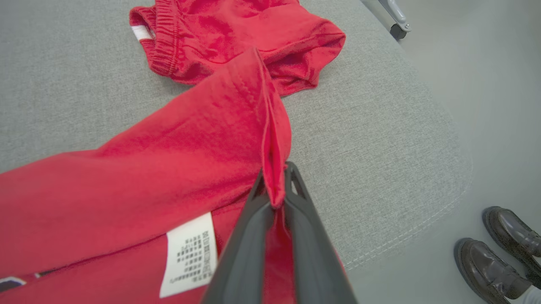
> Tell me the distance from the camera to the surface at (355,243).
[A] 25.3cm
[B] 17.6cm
[B]
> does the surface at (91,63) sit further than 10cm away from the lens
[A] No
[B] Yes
[B]
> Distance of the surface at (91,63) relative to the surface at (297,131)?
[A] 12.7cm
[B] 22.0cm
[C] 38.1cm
[B]
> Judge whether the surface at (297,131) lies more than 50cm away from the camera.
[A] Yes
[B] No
[B]
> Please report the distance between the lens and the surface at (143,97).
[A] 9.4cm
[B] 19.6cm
[B]
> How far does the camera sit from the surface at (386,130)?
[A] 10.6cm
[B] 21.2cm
[B]
